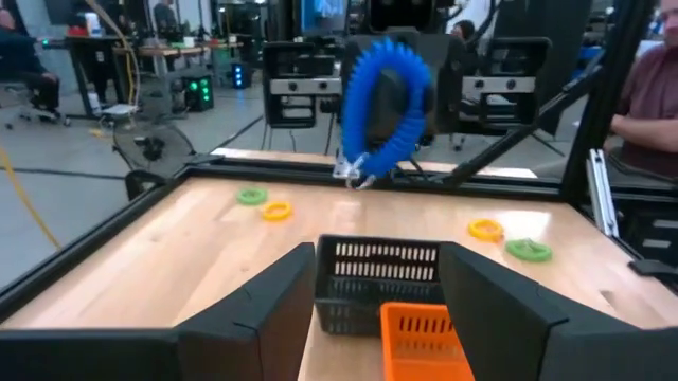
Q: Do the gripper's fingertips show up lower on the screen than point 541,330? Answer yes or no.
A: No.
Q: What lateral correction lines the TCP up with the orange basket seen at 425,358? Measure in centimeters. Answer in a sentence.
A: With respect to the gripper tips, the lateral displacement of the orange basket seen at 425,358 is 6.5 centimeters right.
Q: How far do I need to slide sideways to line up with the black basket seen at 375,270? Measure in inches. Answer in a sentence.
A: Measured sideways from the fingers, the position of the black basket seen at 375,270 is 1.1 inches right.
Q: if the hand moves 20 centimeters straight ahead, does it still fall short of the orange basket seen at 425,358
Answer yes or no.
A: No
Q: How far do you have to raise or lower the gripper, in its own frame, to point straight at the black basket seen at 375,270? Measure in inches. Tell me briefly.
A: You'd move 6.6 inches down.
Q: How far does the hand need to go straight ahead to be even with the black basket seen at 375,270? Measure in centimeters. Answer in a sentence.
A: To be level with the black basket seen at 375,270, the gripper must still advance 25.4 centimeters.
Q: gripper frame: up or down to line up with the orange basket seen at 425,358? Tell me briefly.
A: Move down.
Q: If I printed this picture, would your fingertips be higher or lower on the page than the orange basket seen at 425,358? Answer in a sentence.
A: The fingertips are higher in the picture.
